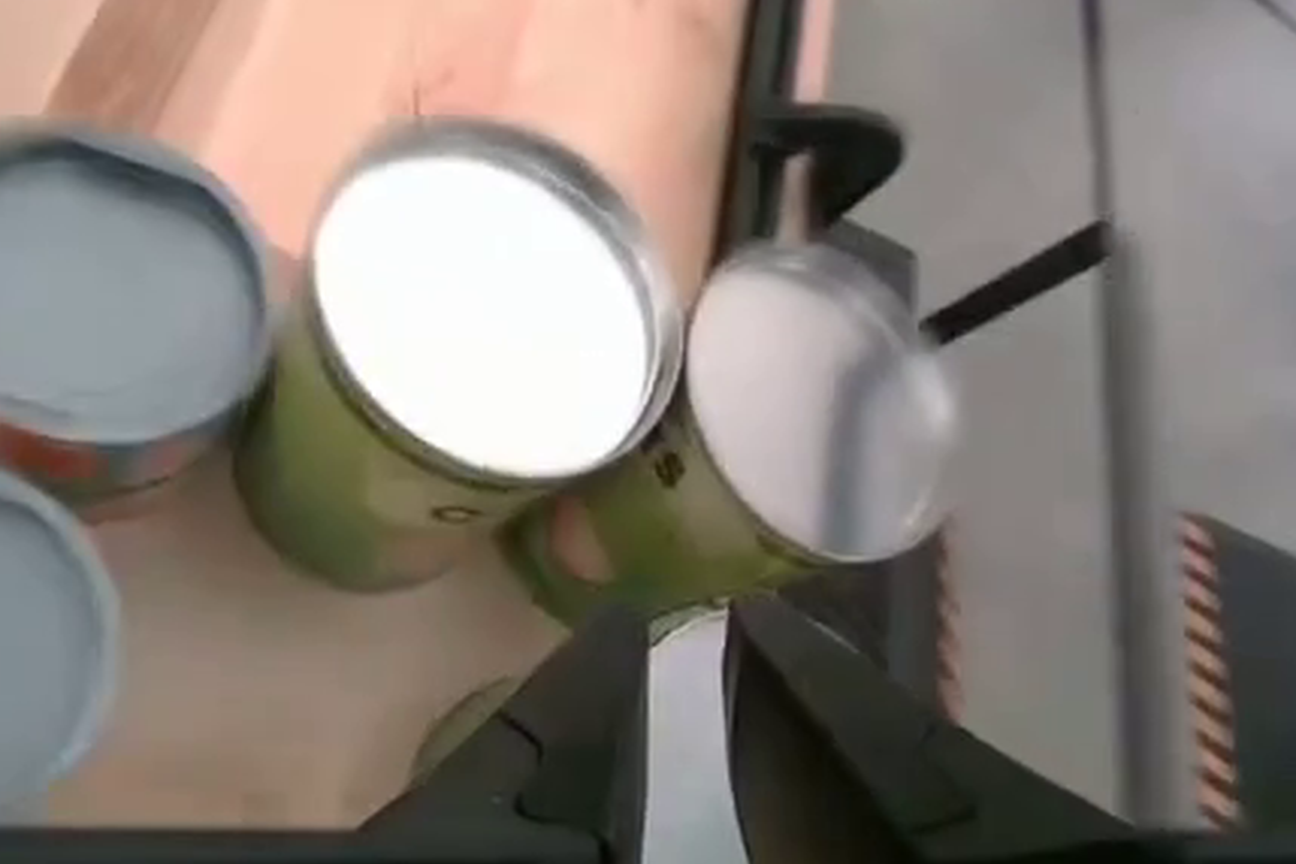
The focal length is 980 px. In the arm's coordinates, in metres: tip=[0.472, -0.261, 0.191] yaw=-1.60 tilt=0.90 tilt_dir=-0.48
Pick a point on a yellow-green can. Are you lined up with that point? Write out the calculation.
Yellow-green can: pixel (475, 373)
Spot straight below the gripper: (327, 784)
Gap right in the picture ≈ -0.008 m (as if seen from straight overhead; perspective puts the point's pixel right of the landing spot)
Gap up in the picture ≈ 0.060 m
Picture right, in the arm's axes = (cos(yaw), sin(yaw)) = (cos(-1.60), sin(-1.60)) = (-0.029, -1.000)
Picture up, in the arm's axes = (-sin(yaw), cos(yaw)) = (1.000, -0.029)
Move = gap right · picture right + gap up · picture up = -0.008 · (-0.029, -1.000) + 0.060 · (1.000, -0.029) = (0.060, 0.006) m
Target = tip + move = (0.472, -0.261) + (0.060, 0.006) = (0.532, -0.255) m
Length of the move = √(0.060² + 0.006²) = 0.060 m
Lined up (within 0.02 m)? 0.060 ≥ 0.02, so no
